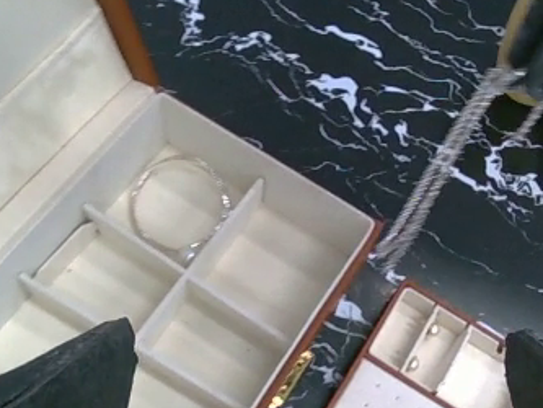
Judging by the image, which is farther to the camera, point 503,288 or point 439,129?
point 439,129

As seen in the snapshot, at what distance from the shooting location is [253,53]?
52.9 cm

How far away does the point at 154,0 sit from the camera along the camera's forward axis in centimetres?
54.6

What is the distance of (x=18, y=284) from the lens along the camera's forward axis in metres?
0.39

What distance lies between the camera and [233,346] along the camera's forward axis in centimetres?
40.6

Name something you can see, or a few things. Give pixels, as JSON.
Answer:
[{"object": "fine chain", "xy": [434, 185]}]

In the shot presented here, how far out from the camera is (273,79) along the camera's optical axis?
1.700ft

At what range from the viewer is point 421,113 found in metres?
0.52

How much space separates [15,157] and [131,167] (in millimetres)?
84

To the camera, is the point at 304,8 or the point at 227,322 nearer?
the point at 227,322

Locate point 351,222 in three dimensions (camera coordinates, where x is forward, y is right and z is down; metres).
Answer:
(0.406, 0.052, 0.012)

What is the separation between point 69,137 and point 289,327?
0.596 feet

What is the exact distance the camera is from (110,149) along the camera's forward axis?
15.99 inches

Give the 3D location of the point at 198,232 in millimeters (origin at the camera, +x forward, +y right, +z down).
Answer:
(442, -49, 20)

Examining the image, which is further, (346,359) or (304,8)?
(304,8)

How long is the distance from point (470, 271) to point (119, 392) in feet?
1.18

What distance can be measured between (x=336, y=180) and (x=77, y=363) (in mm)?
375

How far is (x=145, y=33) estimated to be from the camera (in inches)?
20.86
